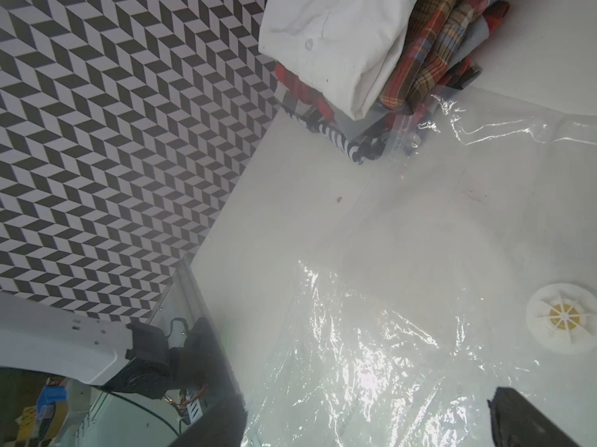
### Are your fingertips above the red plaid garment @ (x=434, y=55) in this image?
nope

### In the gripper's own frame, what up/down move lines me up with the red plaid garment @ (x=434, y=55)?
up by 12.7 cm

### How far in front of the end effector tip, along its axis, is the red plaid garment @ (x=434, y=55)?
~28.8 cm

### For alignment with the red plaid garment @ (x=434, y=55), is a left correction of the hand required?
nope

